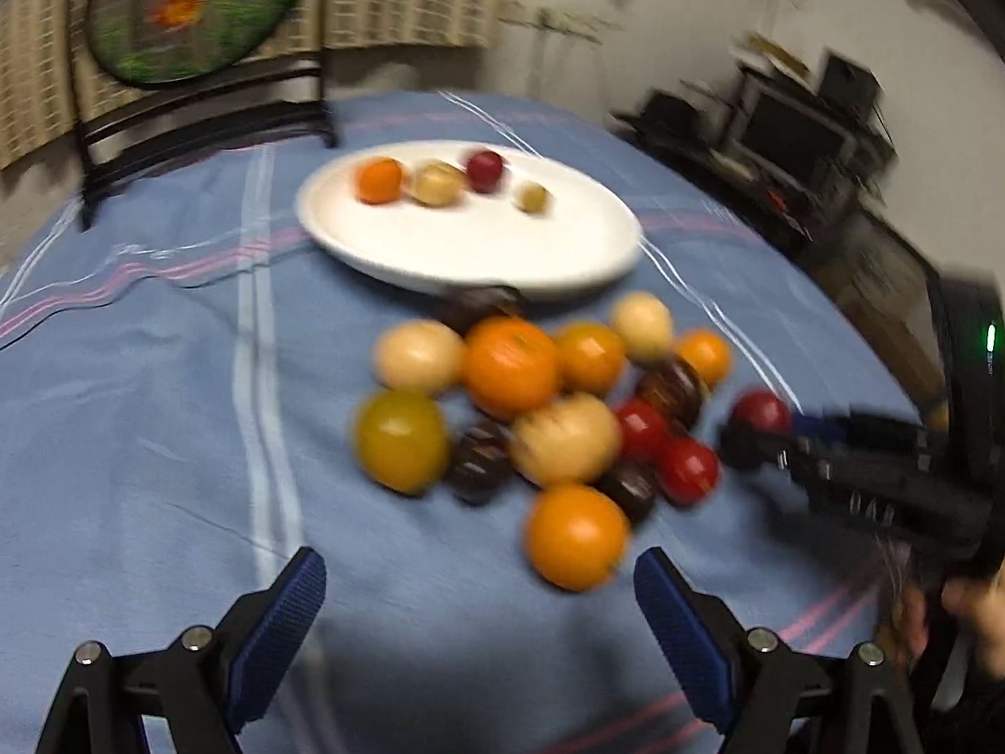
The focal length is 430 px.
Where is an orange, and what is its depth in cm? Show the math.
Position in the image: (577, 533)
Endpoints: (556, 586), (595, 489)
Size in the image = √((595 − 556)² + (586 − 489)²) = 105 px
Actual size ≈ 3.7 cm
Distance from the camera = focal length × actual size / size in the image = 430 × 3.7 / 105 = 15.2 cm
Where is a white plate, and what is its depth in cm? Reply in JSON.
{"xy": [569, 249], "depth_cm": 30.0}
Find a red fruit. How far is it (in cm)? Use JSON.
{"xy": [686, 464], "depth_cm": 17.2}
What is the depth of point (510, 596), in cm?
15.1
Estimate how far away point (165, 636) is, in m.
0.12
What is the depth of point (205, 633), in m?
0.07
